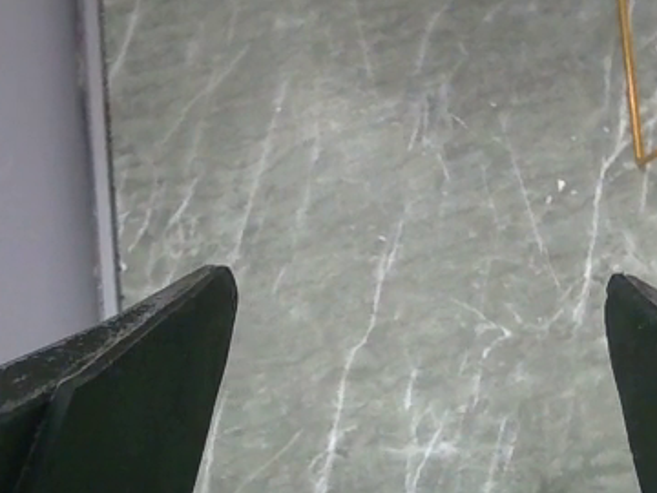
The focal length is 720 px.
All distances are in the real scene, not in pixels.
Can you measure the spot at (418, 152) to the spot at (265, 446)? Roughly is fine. About 22 cm.
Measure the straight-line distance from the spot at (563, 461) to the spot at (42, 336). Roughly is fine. Straight line: 34 cm.
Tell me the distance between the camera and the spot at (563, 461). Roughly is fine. Estimated at 45 cm.
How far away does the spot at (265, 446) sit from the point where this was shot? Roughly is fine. Somewhere near 50 cm.
